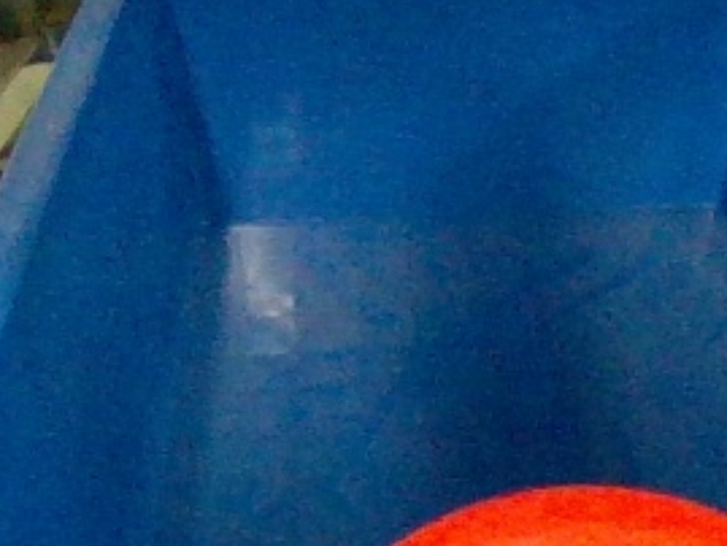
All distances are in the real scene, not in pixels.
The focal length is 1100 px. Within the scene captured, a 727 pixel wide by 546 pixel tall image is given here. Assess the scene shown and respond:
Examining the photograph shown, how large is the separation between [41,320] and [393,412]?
24.0 centimetres

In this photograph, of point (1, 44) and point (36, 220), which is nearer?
point (36, 220)

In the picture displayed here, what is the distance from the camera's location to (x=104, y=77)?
44.7 centimetres

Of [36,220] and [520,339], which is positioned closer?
[36,220]

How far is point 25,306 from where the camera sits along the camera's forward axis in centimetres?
30.8

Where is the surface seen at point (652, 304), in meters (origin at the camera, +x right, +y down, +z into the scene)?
(0.156, 0.017, 0.590)

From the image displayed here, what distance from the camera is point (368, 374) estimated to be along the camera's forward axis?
1.814ft

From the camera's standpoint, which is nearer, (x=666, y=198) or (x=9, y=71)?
(x=666, y=198)

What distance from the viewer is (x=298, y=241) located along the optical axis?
0.651 metres

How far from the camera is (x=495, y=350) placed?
1.857 ft

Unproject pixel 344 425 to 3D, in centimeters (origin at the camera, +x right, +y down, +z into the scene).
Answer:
(-0.9, 7.4, 52.1)

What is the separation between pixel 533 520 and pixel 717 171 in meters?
0.625

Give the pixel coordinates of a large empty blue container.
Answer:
(452, 71)

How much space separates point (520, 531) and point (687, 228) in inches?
24.09

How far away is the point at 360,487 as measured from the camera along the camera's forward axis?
0.485 meters

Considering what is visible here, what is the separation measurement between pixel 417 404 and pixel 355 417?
0.032 m

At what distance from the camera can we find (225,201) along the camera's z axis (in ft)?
2.172

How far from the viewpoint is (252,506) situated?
1.562 ft
